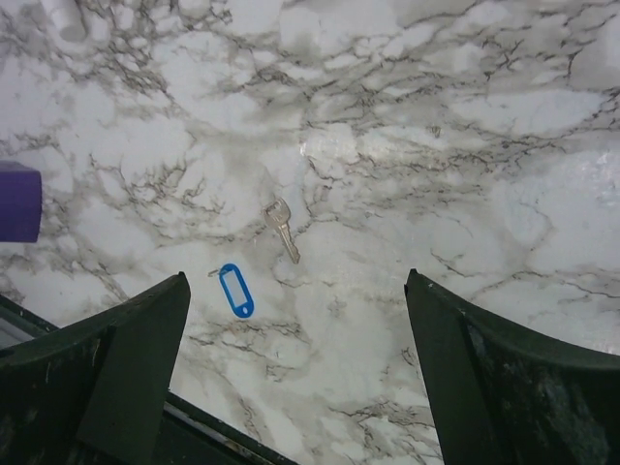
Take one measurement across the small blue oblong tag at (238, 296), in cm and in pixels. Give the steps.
Real size ≈ 5.0 cm
Edges: (225, 264), (247, 317)
Size in the image = √((247 - 225)² + (317 - 264)²) = 57 px
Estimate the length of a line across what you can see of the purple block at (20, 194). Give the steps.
Real size ≈ 9.4 cm
Edges: (20, 165), (20, 241)
Size in the image = 241 - 165 = 76 px
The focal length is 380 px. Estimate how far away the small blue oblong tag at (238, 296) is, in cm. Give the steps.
Distance from the camera = focal length · real size / size in the image = 380 · 5.0 / 57 = 33.3 cm
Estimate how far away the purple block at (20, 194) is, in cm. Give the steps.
Distance from the camera = focal length · real size / size in the image = 380 · 9.4 / 76 = 47.0 cm
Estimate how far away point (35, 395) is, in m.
0.067
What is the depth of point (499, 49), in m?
0.221
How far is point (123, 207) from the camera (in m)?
0.395
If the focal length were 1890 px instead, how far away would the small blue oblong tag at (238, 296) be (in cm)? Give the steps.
Distance from the camera = focal length · real size / size in the image = 1890 · 5.0 / 57 = 165.8 cm
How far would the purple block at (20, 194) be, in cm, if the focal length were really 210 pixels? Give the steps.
Distance from the camera = focal length · real size / size in the image = 210 · 9.4 / 76 = 26.0 cm
